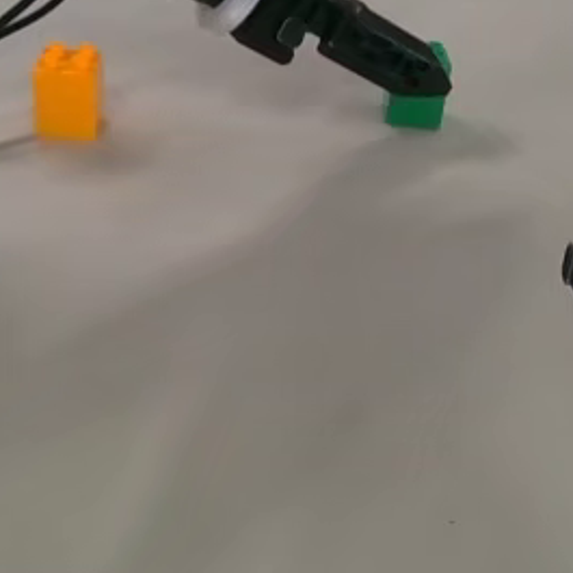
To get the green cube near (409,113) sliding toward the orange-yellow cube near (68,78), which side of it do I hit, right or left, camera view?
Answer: right
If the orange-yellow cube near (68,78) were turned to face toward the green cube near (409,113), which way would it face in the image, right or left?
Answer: right
